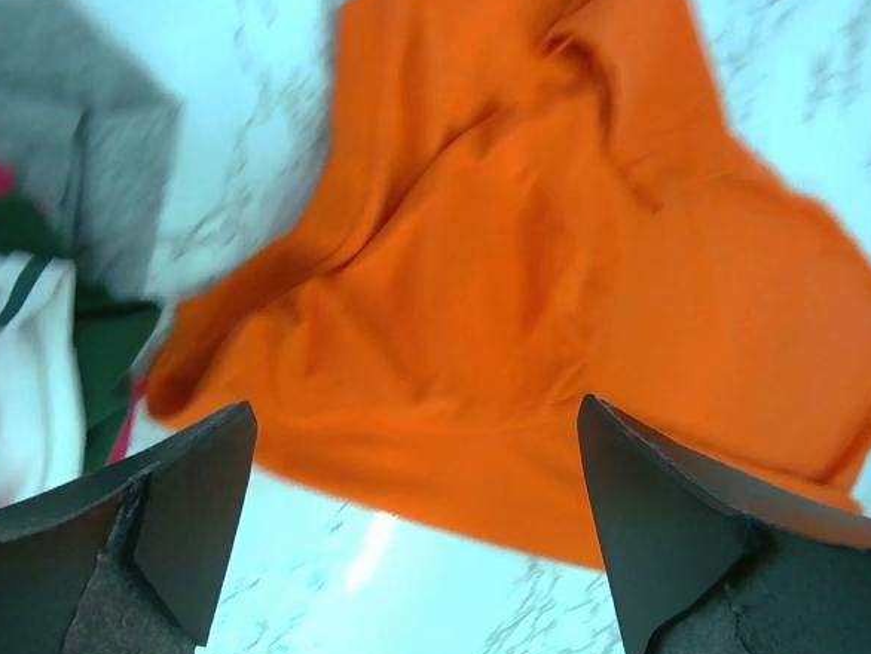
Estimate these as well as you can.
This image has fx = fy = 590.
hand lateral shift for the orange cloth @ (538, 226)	6.4 cm to the right
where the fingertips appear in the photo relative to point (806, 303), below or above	below
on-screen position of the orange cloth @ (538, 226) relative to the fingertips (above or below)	above
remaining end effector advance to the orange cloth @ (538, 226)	16.0 cm
